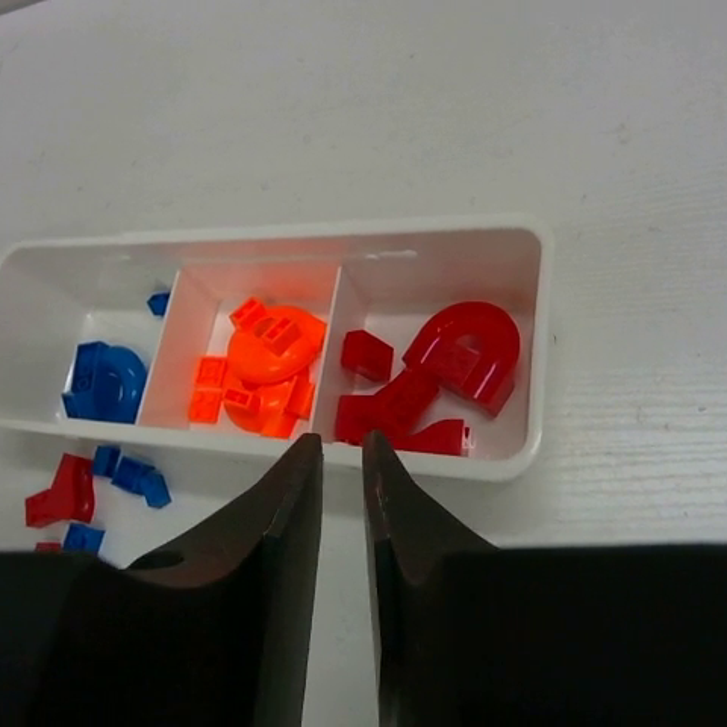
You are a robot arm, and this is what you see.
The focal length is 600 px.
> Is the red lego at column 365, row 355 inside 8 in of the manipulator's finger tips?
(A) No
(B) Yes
(B)
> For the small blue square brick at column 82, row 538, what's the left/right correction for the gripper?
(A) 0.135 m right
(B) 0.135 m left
(B)
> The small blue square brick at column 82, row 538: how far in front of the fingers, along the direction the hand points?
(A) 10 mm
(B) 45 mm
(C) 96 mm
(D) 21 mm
(B)
